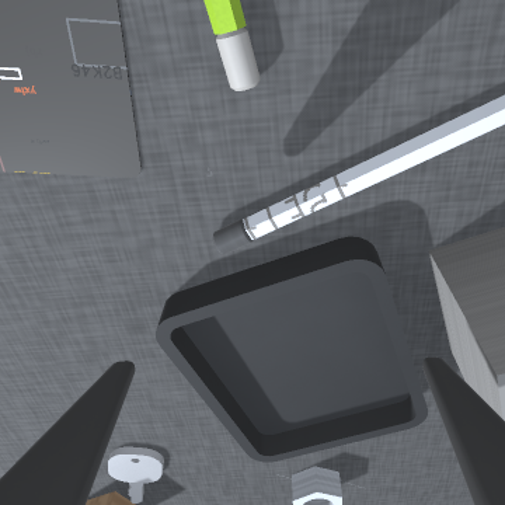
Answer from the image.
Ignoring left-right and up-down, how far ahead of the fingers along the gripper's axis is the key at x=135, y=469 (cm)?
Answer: 4.5
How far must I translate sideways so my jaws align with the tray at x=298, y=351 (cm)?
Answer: 0.7 to the right
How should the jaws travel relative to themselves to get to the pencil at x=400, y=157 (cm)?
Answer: 3.5 to the right, 4.6 up and 3.3 forward
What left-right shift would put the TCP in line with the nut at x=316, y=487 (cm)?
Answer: 1.6 to the right
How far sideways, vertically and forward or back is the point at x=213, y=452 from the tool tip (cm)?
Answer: 3.5 to the left, 11.1 down and 4.9 forward
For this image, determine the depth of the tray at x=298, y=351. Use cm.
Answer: 16.9
